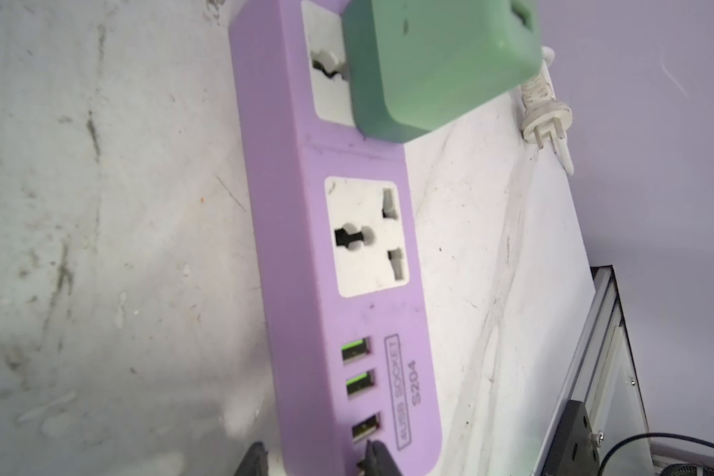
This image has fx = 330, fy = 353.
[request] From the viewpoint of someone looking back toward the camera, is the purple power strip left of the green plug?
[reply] No
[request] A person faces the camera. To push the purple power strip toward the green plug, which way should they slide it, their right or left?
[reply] Left
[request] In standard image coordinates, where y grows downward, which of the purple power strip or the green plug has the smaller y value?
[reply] The green plug
